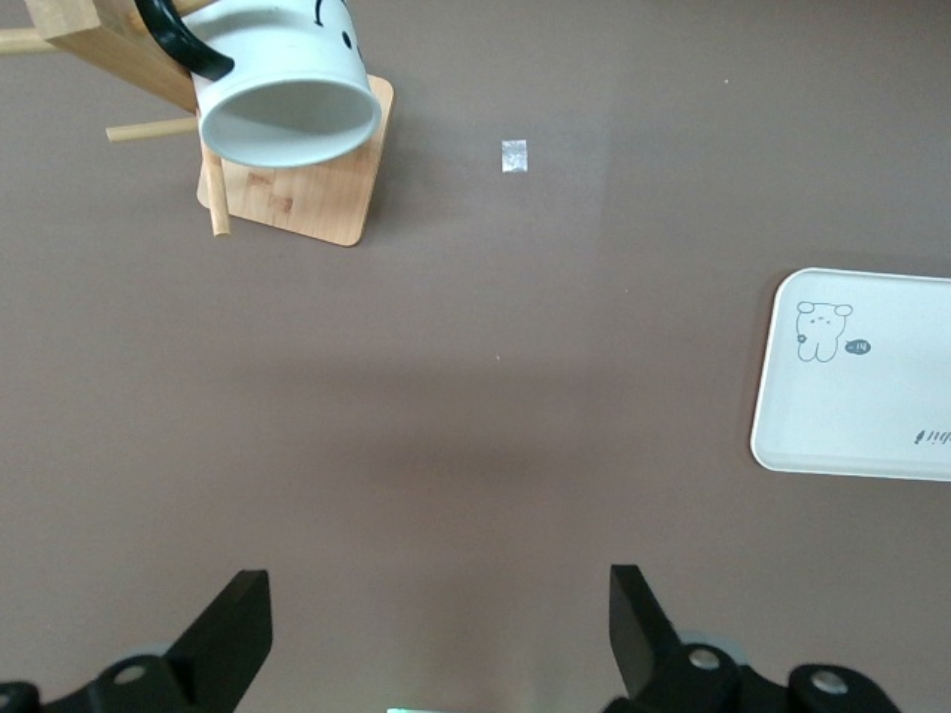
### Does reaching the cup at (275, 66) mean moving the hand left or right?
Left.

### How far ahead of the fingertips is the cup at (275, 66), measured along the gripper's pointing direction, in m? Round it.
0.12 metres.

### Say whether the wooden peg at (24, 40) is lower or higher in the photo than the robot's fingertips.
Higher.

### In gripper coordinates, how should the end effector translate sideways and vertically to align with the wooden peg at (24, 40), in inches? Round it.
Left by 7 inches, up by 8 inches.

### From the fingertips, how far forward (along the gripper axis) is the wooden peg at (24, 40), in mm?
102 millimetres.

